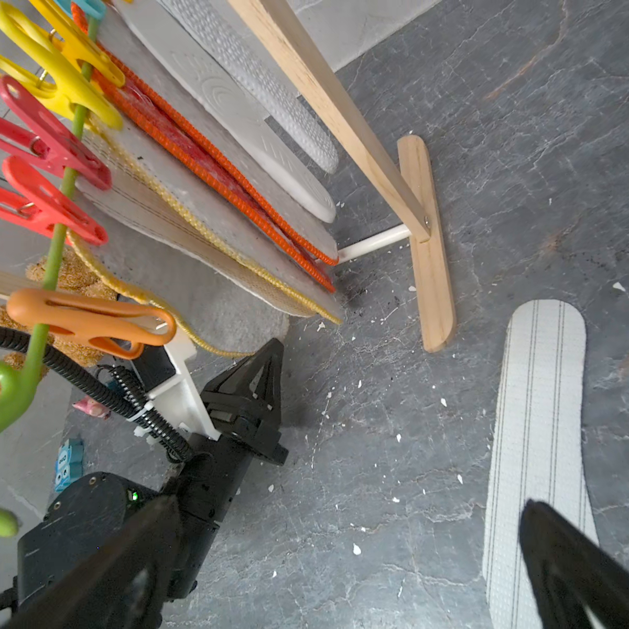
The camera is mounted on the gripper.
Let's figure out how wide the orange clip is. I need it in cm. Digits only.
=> 2.0
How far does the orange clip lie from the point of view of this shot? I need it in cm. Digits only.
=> 14.7
